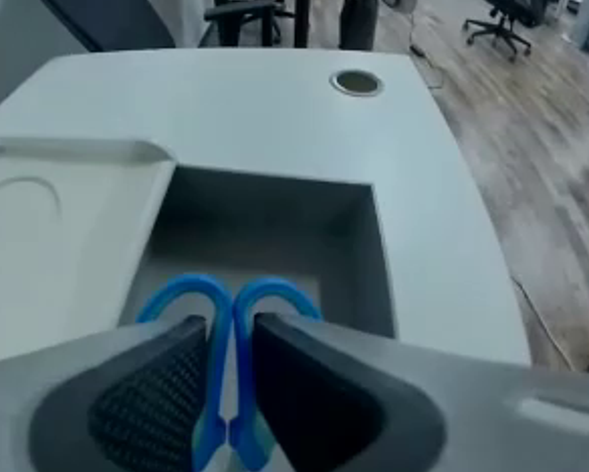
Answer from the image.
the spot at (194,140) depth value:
27 centimetres
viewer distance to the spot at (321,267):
22 centimetres
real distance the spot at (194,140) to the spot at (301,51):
24 centimetres
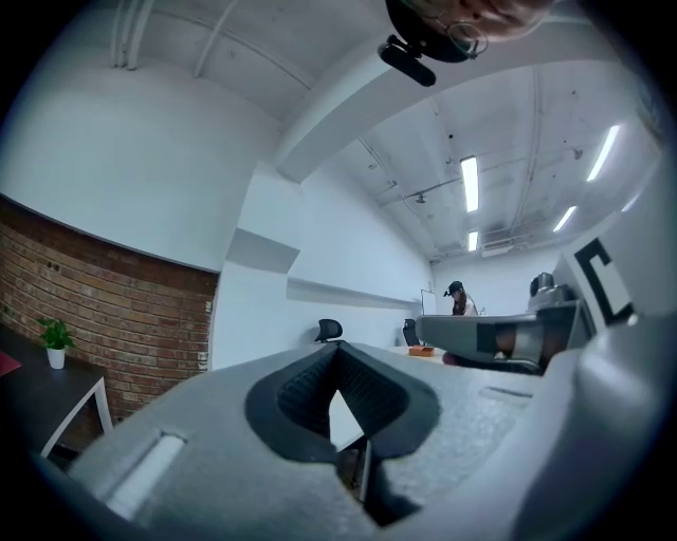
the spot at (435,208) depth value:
289 centimetres
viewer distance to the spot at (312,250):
131 centimetres
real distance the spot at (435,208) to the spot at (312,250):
293 centimetres
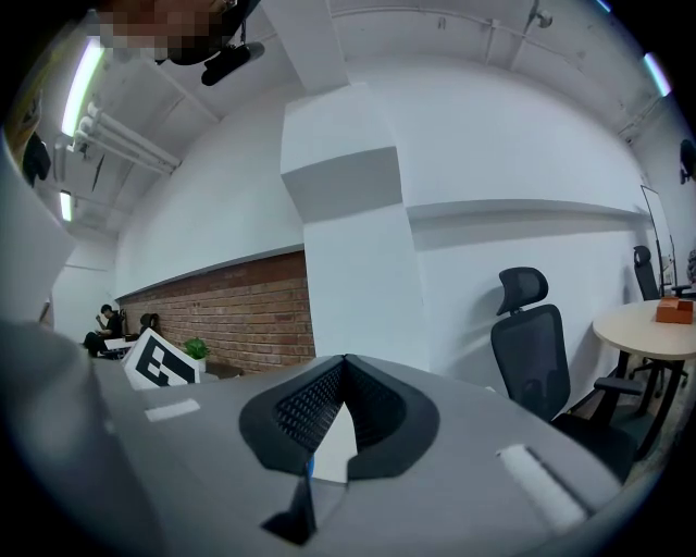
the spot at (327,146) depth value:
48 centimetres
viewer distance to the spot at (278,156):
78 centimetres
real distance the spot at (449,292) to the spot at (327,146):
77 centimetres
